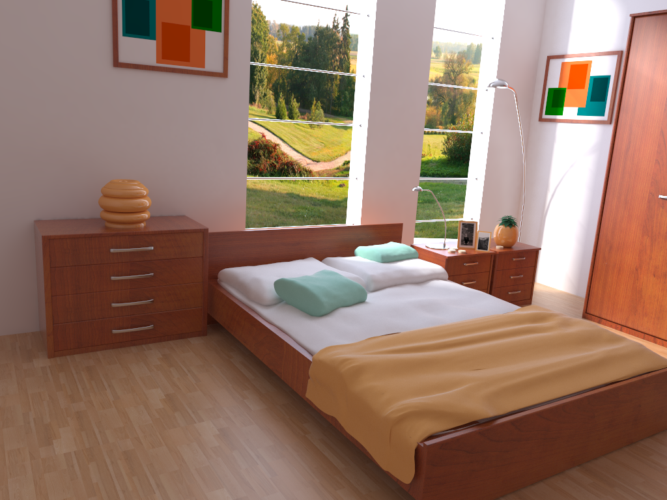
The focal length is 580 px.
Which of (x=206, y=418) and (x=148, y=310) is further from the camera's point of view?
(x=148, y=310)

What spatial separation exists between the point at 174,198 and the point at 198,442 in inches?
65.1

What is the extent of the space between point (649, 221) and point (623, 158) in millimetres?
435

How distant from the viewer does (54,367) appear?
2757 millimetres

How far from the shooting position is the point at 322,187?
625 cm

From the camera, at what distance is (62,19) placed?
9.59 ft

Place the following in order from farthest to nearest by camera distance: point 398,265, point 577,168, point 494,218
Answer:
point 494,218, point 577,168, point 398,265

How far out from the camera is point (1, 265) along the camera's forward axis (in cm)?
302

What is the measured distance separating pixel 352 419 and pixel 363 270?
4.54ft

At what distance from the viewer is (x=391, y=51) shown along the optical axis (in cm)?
398

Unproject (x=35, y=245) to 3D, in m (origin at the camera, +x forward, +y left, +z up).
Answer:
(3.05, 1.58, 0.02)

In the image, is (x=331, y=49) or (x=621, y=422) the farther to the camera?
(x=331, y=49)

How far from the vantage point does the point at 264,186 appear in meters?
5.98

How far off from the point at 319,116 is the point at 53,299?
3.84m

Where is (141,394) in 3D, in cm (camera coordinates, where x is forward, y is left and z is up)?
(255, 85, -64)

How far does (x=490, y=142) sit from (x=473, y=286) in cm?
138

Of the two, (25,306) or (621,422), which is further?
(25,306)

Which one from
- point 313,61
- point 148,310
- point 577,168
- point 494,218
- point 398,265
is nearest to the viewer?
point 148,310

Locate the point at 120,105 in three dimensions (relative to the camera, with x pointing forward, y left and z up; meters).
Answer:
(3.15, 1.16, 0.79)

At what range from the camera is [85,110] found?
307 centimetres

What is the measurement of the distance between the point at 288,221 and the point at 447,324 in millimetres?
3705

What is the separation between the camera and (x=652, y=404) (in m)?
2.41

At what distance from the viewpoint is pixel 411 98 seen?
164 inches
